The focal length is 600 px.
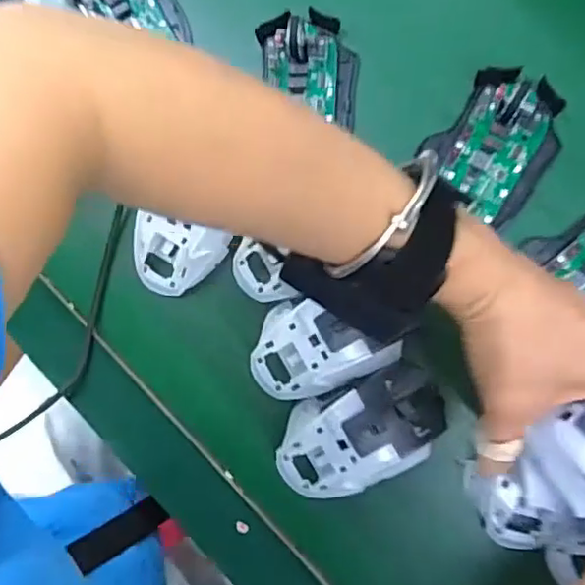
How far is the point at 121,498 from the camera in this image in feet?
1.513

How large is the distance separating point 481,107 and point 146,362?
0.287m

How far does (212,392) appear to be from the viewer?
432 millimetres

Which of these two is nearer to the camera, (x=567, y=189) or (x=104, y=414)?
(x=567, y=189)

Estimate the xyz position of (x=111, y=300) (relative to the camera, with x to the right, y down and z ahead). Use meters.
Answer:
(-0.132, 0.006, 0.436)

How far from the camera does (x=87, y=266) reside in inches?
17.20

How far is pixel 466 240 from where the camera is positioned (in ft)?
0.868

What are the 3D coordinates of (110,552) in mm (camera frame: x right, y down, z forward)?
(-129, 184, 420)

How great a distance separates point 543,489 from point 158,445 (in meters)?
0.257

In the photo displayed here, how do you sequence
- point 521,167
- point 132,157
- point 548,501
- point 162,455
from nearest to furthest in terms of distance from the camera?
point 132,157 < point 548,501 < point 521,167 < point 162,455

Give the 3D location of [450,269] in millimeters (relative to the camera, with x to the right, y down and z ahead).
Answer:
(67, -10, 261)

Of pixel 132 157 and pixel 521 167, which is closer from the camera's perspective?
pixel 132 157

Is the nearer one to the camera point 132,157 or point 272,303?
point 132,157

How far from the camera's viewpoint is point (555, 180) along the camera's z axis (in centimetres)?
39.5

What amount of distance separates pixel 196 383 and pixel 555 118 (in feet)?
0.980

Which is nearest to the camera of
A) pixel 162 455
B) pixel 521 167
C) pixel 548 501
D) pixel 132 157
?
pixel 132 157

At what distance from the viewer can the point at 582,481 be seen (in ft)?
1.004

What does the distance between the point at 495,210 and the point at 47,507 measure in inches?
14.40

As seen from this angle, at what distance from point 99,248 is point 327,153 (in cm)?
25.5

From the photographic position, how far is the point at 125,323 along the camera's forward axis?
1.434 ft

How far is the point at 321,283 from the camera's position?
312mm

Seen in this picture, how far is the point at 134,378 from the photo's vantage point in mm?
441

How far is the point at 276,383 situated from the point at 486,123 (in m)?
0.217
